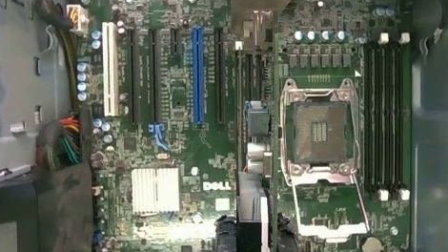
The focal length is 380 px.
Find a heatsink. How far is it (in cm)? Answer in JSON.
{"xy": [154, 184], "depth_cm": 35.4}
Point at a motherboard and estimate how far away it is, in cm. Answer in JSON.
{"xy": [305, 111], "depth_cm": 36.0}
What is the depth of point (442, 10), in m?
0.306
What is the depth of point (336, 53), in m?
0.359
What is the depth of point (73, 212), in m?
0.297
